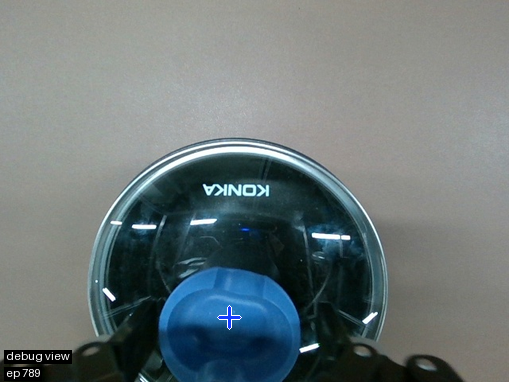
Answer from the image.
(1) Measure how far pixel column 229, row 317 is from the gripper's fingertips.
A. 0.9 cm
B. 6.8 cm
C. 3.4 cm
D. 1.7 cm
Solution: C.
